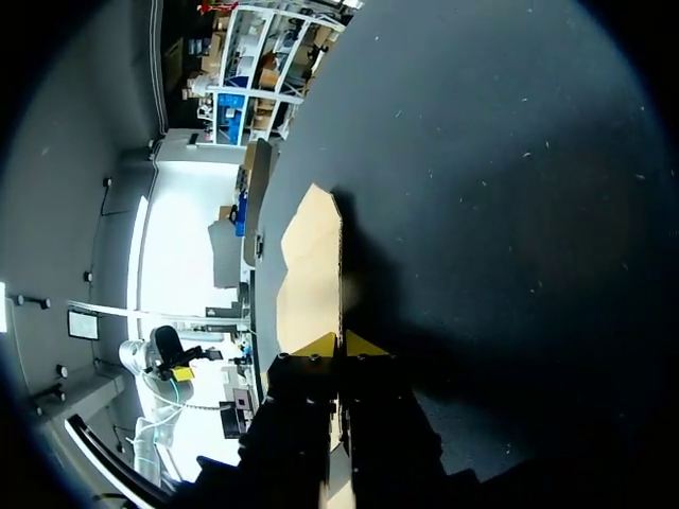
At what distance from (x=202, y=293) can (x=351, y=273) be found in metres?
3.349

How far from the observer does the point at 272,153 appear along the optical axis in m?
2.141

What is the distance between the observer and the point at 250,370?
1.586 metres

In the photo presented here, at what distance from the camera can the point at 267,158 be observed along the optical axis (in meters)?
2.071

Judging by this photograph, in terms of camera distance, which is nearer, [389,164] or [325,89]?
[389,164]

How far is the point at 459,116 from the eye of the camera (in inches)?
2.75

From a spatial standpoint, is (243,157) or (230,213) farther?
(243,157)

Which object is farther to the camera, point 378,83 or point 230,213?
point 230,213

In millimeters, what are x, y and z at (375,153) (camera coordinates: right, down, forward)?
(21, -63, 127)

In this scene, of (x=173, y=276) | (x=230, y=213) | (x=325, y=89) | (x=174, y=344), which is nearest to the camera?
(x=325, y=89)

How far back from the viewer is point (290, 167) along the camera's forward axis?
359mm

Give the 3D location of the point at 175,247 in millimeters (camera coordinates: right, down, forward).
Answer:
(-2491, -108, 2689)

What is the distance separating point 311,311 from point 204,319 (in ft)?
4.383

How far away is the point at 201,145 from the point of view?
280.2cm

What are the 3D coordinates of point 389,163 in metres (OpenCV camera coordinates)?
(0.027, -0.050, 0.114)

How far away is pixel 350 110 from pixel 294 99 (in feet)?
8.990

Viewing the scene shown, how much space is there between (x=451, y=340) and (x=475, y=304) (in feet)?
0.058

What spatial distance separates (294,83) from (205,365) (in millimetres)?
4127

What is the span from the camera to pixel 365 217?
13.4 centimetres

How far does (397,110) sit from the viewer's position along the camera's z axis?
10.7cm

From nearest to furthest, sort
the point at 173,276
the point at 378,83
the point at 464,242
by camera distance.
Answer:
the point at 464,242 → the point at 378,83 → the point at 173,276

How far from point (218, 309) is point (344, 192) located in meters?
1.486

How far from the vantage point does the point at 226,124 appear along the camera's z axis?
2669 mm
